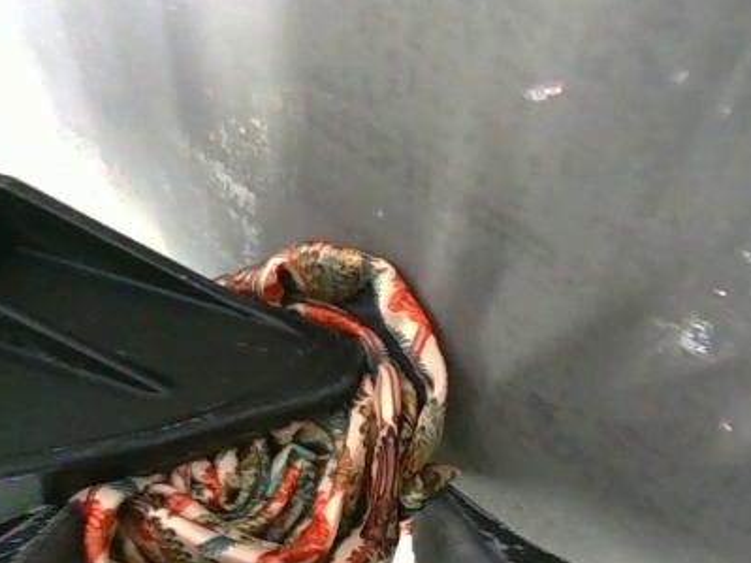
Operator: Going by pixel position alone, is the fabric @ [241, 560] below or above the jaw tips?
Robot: below
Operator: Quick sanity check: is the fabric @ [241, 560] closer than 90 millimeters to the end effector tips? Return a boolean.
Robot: true
